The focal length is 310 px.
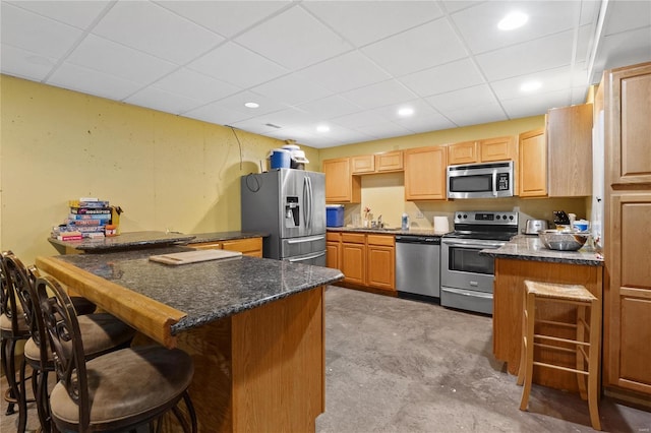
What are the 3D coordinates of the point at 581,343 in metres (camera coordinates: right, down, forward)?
(1.48, 0.73, 1.82)

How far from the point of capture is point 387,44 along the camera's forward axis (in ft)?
7.17

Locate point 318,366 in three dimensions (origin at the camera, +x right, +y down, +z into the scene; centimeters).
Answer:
(-3, 73, 153)

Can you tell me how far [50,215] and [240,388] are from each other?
2.80 meters

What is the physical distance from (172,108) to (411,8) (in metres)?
2.75

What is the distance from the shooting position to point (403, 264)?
4.16 metres

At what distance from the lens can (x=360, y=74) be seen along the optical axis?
2666 millimetres

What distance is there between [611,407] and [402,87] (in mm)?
2790

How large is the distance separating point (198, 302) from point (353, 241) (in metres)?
3.75

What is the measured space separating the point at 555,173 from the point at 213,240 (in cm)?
341

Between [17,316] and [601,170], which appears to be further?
[601,170]

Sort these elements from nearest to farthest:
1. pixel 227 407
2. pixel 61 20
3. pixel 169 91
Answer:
pixel 227 407 → pixel 61 20 → pixel 169 91

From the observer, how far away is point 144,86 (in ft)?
9.45

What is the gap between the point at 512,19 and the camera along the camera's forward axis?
190 centimetres

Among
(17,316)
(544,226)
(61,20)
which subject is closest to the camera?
(17,316)

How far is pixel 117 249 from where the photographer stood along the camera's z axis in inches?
94.1

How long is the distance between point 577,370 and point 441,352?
37.8 inches

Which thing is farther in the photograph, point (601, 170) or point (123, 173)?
point (123, 173)

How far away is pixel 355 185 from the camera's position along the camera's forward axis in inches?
208

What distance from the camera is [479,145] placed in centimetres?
395

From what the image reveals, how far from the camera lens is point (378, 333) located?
305 centimetres

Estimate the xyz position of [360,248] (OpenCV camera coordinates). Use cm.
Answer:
(51, 47, 460)
